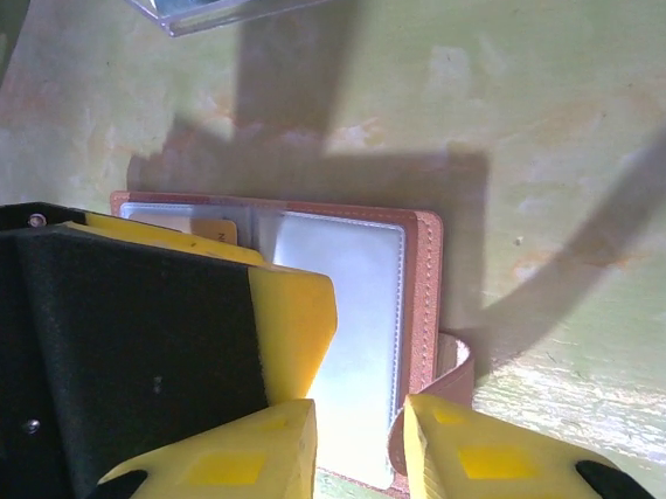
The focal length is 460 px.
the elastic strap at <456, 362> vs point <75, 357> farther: the elastic strap at <456, 362>
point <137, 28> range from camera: 7.7 inches
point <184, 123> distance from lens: 7.6 inches
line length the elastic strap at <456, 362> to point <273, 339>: 3.3 inches
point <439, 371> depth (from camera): 6.0 inches
